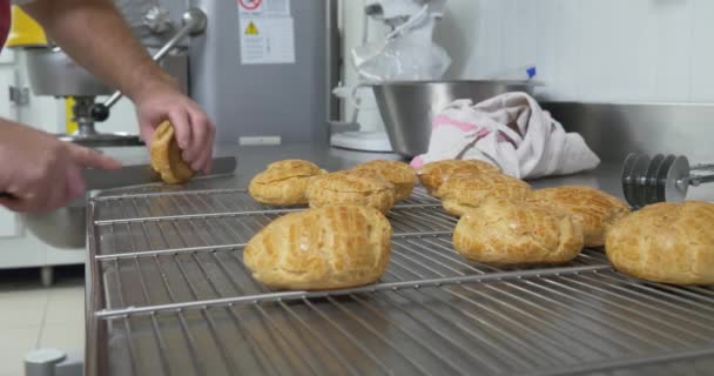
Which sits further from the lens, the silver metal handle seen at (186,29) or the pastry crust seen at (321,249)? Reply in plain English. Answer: Probably the silver metal handle.
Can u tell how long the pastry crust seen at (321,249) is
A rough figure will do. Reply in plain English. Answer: 4 inches, roughly.
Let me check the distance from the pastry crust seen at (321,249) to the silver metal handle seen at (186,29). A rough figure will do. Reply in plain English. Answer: Just about 29 inches.
